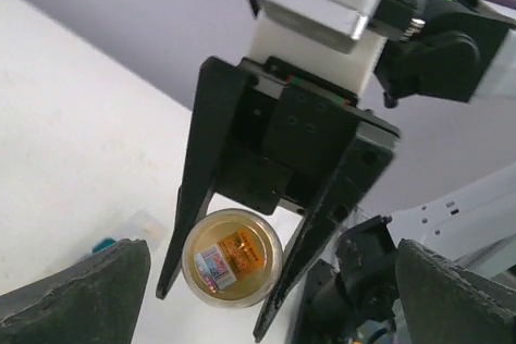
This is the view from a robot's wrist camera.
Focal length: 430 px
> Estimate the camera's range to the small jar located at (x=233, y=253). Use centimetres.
17.8 centimetres
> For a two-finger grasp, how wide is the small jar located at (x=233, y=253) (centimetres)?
4.2 centimetres
